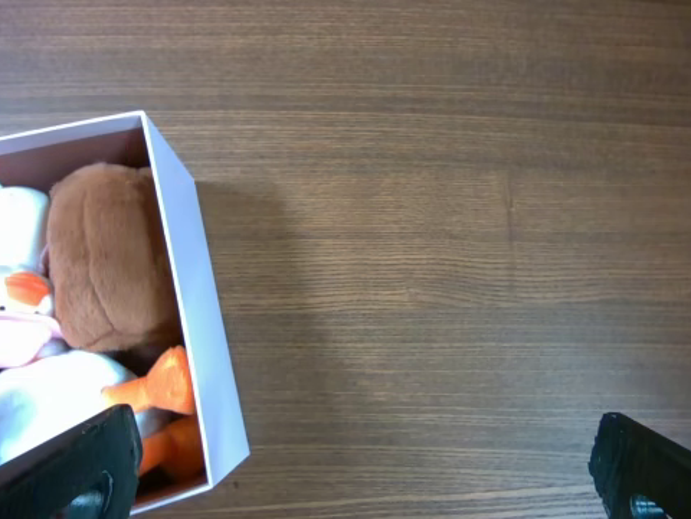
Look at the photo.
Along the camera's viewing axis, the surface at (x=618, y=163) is 34.7 centimeters out.
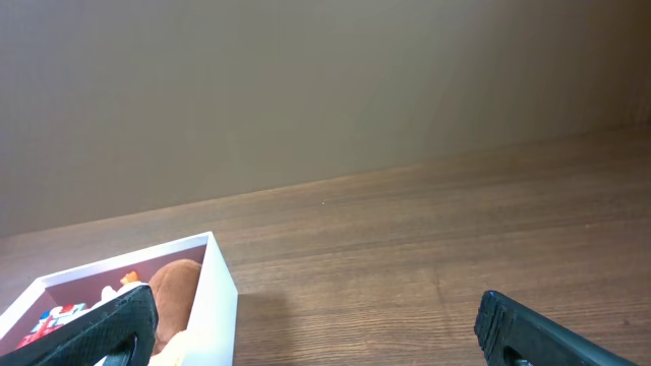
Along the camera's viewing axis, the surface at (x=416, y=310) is 31.9 centimeters out.
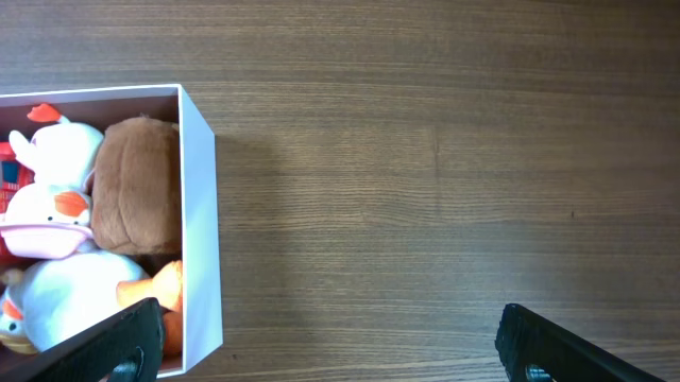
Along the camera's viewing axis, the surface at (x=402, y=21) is 37.9 centimeters out.
